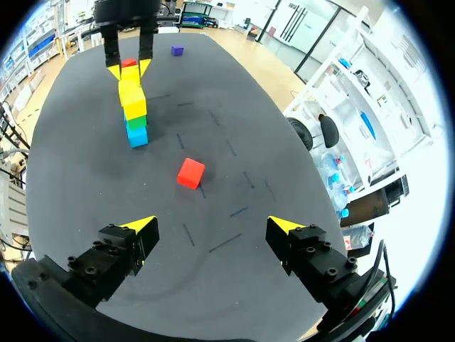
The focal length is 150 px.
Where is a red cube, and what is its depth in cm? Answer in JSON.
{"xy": [190, 174], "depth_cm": 20.2}
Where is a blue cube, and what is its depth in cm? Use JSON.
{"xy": [138, 138], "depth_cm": 20.8}
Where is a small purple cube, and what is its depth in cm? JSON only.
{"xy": [178, 49], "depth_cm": 35.3}
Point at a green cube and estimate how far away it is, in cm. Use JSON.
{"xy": [138, 122], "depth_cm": 18.7}
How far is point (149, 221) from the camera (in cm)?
8.7
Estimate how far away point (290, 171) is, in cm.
29.7
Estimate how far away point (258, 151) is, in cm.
29.1
